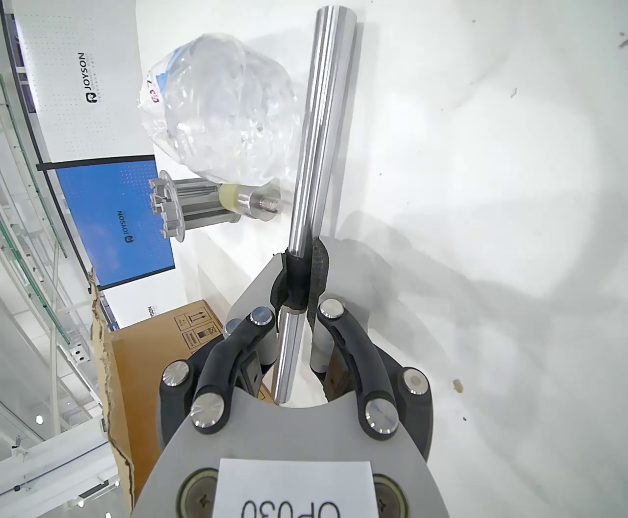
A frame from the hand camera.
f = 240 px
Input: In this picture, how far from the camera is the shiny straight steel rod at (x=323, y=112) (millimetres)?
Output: 91 mm
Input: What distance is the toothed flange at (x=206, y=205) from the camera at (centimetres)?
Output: 18.3 cm
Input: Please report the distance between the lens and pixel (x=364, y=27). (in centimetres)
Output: 7.7 cm
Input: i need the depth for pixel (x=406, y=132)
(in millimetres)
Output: 77 mm
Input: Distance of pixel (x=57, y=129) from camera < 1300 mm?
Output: no
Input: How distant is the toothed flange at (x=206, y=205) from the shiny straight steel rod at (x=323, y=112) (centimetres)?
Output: 12.6 cm
